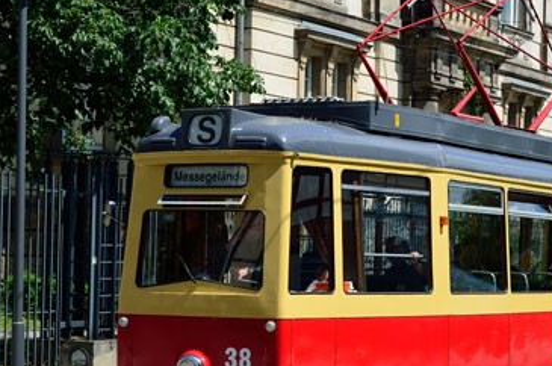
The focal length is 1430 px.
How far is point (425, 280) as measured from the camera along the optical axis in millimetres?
12441

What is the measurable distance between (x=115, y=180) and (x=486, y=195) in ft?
24.7

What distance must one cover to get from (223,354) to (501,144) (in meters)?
4.25

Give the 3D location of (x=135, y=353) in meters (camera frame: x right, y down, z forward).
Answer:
(-1.15, 1.39, 11.70)

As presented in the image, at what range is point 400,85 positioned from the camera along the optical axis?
110 feet

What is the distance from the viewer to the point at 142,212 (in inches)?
470

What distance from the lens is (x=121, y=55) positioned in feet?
68.3

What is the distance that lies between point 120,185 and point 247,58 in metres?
9.12

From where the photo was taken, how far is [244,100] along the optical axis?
27.7 m

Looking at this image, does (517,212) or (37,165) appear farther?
(37,165)

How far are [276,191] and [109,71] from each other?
10.4 meters

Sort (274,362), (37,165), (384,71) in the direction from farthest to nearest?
(384,71)
(37,165)
(274,362)

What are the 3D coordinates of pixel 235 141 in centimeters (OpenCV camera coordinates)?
(-32, -33, 1140)

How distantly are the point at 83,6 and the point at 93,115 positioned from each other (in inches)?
86.1

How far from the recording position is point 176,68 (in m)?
21.2

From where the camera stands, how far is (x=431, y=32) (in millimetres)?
33571

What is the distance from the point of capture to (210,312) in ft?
37.2

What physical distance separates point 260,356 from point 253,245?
0.88m

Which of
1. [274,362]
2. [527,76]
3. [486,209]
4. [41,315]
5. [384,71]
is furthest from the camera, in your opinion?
[527,76]

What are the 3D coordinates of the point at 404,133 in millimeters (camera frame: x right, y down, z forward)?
(1140, -436, 12658)

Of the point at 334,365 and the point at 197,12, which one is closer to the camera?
the point at 334,365

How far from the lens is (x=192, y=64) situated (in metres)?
21.4

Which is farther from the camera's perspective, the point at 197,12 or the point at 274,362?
the point at 197,12
